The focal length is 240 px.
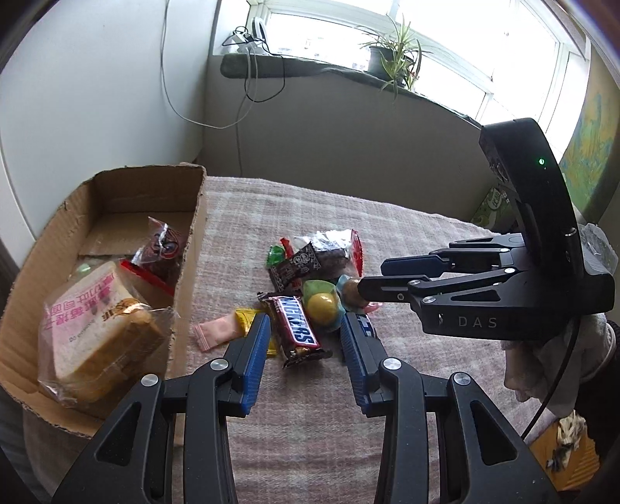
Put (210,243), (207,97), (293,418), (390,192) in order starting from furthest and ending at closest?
(390,192)
(207,97)
(210,243)
(293,418)

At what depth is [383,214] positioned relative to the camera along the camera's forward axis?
13.61 inches

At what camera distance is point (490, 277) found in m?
0.100

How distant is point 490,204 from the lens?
0.768 m

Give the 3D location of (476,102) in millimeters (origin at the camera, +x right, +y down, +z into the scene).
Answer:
(1234, -1126, 1110)

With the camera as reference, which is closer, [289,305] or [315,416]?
[315,416]

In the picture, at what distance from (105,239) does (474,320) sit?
1.090 feet

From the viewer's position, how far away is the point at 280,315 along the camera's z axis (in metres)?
0.182

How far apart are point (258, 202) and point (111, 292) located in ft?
0.719

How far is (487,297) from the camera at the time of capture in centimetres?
9.2

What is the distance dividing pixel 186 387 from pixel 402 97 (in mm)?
789

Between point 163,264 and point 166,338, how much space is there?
7.7 cm

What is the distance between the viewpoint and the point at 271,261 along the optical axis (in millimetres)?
235

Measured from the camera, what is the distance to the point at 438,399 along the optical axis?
0.059 meters

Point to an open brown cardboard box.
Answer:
(193, 216)

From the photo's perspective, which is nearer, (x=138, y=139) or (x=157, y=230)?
(x=157, y=230)

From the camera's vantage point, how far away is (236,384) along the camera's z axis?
0.072m

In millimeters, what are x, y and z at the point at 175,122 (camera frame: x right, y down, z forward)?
(-296, -306, 419)
